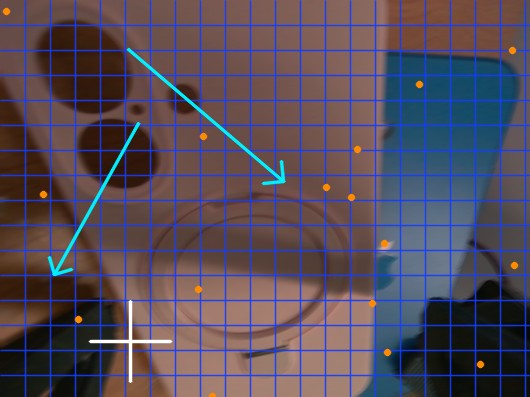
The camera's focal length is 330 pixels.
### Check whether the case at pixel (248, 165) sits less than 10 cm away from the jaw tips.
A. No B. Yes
B. Yes

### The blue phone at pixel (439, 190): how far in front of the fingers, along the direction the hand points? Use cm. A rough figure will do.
3 cm

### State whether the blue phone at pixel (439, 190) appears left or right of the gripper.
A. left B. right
B. right

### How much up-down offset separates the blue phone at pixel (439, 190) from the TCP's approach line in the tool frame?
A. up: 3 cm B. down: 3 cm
A. up: 3 cm

